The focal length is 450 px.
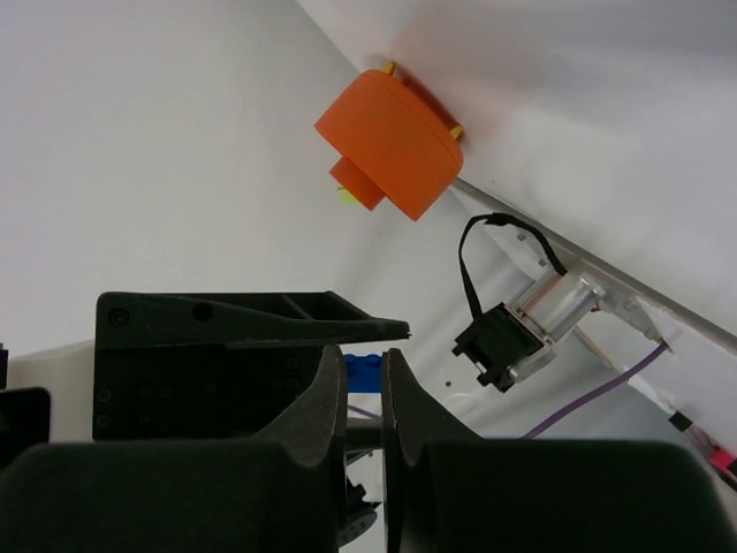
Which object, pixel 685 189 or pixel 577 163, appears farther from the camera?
pixel 577 163

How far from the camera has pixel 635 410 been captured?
980 millimetres

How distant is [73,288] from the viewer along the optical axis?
2.269ft

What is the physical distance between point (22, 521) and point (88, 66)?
2.315 feet

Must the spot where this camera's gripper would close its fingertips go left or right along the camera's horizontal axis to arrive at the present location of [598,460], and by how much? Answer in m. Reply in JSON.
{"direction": "right", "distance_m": 0.019}

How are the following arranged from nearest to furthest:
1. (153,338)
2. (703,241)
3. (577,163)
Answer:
1. (153,338)
2. (703,241)
3. (577,163)

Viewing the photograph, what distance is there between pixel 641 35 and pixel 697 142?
0.052 m

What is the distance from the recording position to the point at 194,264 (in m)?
0.729

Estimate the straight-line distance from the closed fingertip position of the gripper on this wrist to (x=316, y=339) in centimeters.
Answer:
2.6

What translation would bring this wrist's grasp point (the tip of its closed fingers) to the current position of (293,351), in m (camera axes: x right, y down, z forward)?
(-0.037, 0.011, 0.064)

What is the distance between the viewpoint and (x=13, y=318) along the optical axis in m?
0.685

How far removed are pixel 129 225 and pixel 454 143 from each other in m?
0.509

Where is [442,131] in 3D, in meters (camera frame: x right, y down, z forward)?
(0.061, -0.140, 0.421)

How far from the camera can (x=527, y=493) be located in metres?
0.031

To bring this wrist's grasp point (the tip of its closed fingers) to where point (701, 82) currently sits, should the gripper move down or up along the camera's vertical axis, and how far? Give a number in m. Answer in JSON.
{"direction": "up", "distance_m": 0.089}

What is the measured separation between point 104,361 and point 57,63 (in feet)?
1.865

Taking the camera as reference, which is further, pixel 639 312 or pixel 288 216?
pixel 288 216

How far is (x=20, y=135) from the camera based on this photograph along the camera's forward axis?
1.915 feet

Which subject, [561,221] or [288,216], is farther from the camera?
[288,216]

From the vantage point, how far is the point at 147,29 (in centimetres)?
57.1

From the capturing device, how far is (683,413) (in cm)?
74.8

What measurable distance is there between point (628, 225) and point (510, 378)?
9.81 inches

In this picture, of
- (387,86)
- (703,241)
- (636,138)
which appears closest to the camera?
(636,138)

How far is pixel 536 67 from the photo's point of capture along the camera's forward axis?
0.230 meters

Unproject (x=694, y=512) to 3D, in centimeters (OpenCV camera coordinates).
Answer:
(2.1, 1.5, 3.0)

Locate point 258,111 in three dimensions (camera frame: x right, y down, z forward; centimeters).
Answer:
(-17.2, -24.8, 65.5)

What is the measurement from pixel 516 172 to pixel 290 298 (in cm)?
28.1
